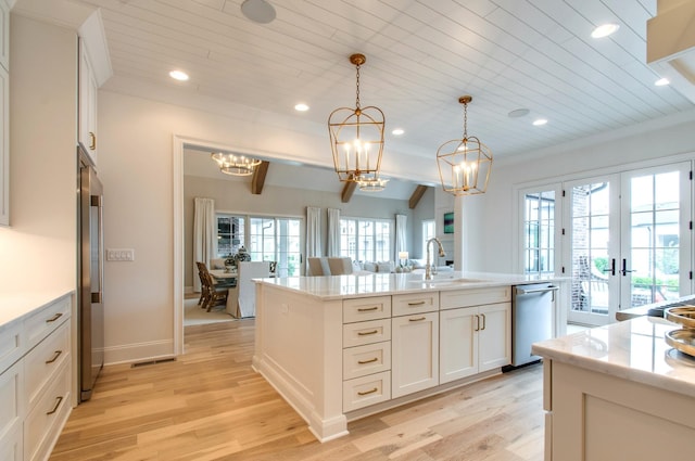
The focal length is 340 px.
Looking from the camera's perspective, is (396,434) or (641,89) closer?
(396,434)

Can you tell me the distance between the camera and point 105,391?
8.75 ft

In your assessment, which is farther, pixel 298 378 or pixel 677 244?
pixel 677 244

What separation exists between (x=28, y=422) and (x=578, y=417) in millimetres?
2309

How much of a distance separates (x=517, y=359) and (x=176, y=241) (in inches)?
140

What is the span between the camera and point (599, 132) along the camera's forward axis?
15.5 ft

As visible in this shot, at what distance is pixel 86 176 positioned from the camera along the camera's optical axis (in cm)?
250

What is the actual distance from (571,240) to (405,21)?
440 cm

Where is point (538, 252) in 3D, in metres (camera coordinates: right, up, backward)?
(3.20, -0.37, -5.64)

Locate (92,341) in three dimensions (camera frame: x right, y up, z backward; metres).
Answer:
(-1.95, -0.85, -2.58)

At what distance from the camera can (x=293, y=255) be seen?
1004cm

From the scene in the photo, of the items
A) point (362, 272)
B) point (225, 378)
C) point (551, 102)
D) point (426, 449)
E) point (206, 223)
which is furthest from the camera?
point (206, 223)

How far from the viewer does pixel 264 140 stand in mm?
4121

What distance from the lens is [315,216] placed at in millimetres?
10234

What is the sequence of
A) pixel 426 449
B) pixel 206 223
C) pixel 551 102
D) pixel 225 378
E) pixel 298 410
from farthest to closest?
pixel 206 223, pixel 551 102, pixel 225 378, pixel 298 410, pixel 426 449

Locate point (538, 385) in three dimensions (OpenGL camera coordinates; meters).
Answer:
(1.61, -1.31, -2.84)

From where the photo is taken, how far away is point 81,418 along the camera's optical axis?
2.25m

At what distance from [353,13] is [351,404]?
263cm

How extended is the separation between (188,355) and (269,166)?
6.26 m

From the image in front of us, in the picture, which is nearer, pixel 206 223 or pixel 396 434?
pixel 396 434

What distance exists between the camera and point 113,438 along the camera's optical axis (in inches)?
79.7

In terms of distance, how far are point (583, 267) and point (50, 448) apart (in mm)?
6100

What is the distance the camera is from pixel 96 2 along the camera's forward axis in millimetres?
2281
